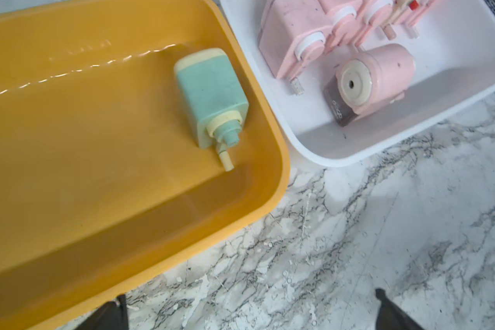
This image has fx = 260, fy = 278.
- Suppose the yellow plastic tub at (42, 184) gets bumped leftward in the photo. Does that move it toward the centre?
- no
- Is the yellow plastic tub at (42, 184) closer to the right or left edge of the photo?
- left
